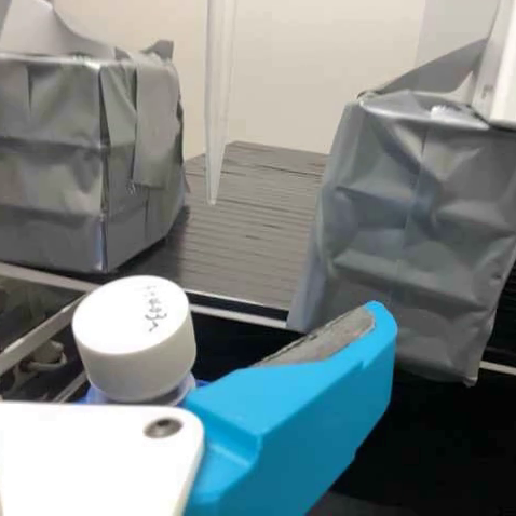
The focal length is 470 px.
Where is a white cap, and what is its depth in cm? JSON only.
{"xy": [134, 335], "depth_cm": 16.0}
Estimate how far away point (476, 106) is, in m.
0.218
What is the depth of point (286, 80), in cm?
65.3
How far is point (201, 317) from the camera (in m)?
0.275
